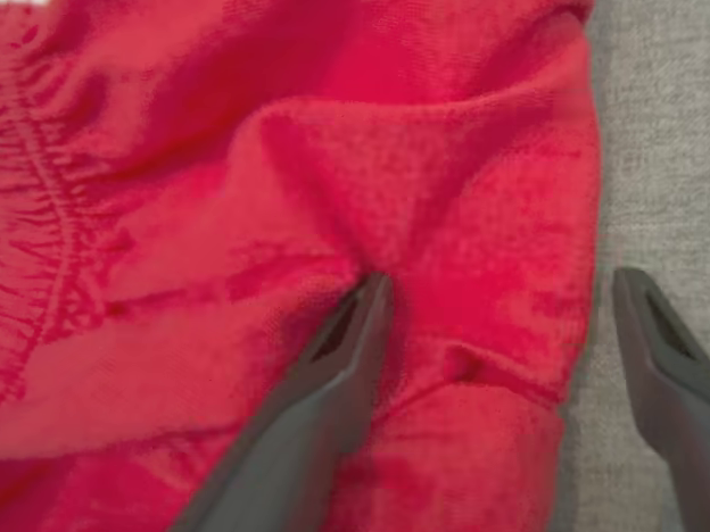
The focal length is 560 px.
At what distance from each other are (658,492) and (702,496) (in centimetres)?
2.8

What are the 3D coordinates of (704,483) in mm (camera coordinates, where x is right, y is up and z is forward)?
(42, -27, 62)

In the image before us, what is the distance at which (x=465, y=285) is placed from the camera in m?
0.105

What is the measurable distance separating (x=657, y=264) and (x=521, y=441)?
0.128 ft

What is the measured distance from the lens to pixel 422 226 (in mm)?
106

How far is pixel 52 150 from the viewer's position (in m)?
0.137

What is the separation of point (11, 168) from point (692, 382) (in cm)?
14.5

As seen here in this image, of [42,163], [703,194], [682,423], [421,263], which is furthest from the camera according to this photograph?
[42,163]

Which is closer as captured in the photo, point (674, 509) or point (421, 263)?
point (674, 509)

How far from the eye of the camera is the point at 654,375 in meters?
0.074

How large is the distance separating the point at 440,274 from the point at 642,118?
0.049 metres

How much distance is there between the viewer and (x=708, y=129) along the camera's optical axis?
90mm

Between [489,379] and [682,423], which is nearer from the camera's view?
[682,423]

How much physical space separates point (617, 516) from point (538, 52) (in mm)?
82

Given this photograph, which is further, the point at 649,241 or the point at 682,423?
the point at 649,241

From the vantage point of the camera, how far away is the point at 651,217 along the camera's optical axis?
93 mm

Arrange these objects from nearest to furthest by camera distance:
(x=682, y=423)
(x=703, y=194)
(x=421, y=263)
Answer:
(x=682, y=423) → (x=703, y=194) → (x=421, y=263)

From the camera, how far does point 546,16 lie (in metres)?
0.093

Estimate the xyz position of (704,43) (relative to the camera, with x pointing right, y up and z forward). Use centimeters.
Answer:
(6.5, 4.2, 9.3)

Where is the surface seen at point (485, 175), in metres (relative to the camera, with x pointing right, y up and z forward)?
(0.024, 0.017, 0.101)

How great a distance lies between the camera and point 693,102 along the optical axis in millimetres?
92

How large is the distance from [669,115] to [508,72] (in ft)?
0.104

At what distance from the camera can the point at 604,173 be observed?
0.098 metres
